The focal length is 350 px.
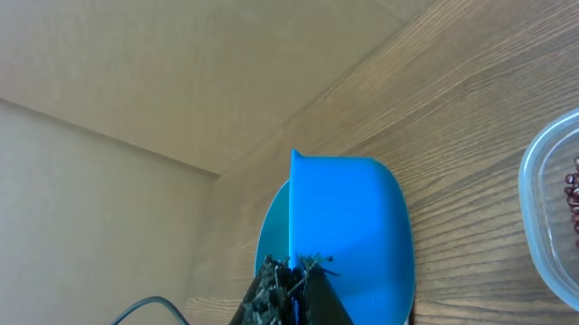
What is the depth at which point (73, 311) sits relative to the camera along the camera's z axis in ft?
2.784

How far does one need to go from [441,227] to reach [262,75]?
42.8 centimetres

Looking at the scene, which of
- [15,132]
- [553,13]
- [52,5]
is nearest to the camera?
[553,13]

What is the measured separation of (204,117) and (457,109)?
0.572 m

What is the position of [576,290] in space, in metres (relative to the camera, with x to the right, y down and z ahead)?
(0.147, 0.066, 0.173)

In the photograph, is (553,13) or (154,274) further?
(154,274)

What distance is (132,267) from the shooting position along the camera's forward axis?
93.2cm

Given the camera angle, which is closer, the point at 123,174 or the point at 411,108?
the point at 411,108

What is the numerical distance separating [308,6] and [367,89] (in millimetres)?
148

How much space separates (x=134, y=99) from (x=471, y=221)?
710 mm

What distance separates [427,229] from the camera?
34.5 centimetres

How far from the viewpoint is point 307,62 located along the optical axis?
591 millimetres

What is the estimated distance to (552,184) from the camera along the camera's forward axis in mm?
203

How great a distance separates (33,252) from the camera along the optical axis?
0.841 meters

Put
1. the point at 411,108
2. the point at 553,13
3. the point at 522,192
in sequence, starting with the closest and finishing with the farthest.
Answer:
the point at 522,192 < the point at 553,13 < the point at 411,108

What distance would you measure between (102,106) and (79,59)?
0.159 meters

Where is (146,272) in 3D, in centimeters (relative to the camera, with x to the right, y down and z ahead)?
(-38.1, 29.2, 94.5)

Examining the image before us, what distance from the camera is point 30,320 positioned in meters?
0.808

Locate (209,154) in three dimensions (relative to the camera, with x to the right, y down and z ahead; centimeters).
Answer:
(-21.8, -2.2, 95.8)

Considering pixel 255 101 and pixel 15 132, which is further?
pixel 15 132

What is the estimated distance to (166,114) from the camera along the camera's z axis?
2.657 ft

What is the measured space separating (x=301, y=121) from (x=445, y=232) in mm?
417

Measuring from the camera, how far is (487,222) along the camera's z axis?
0.293m
